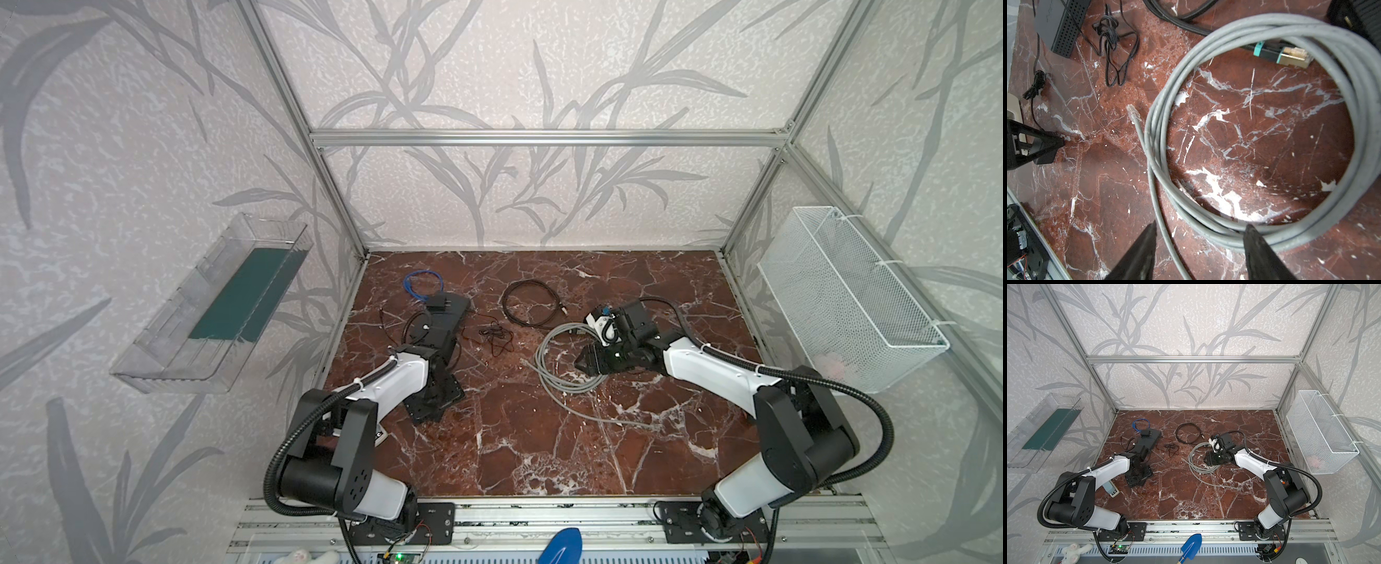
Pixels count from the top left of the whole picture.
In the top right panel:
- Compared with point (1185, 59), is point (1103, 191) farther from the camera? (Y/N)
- Y
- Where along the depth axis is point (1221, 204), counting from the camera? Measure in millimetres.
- Approximately 158 millimetres.
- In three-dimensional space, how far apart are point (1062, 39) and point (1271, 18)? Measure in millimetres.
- Just about 329 millimetres.
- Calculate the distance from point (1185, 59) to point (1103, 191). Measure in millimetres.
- Straight line: 217 millimetres.
